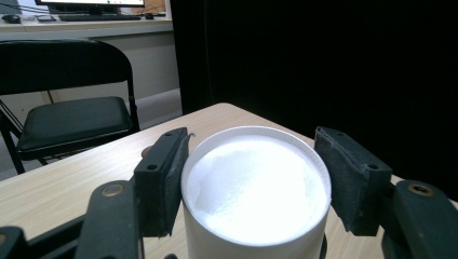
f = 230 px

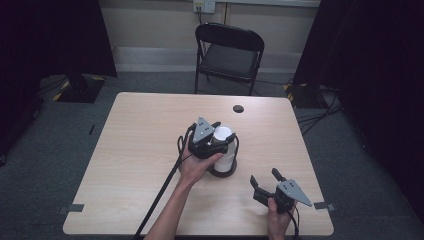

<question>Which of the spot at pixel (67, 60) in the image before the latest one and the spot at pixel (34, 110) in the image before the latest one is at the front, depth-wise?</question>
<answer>the spot at pixel (67, 60) in the image before the latest one</answer>
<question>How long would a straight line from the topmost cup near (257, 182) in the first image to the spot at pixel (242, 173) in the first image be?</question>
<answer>7 mm</answer>
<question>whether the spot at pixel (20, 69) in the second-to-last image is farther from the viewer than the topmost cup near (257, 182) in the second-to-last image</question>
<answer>yes</answer>
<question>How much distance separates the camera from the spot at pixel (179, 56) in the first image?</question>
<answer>1334 mm</answer>
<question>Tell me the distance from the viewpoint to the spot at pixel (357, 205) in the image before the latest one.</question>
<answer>73 mm</answer>
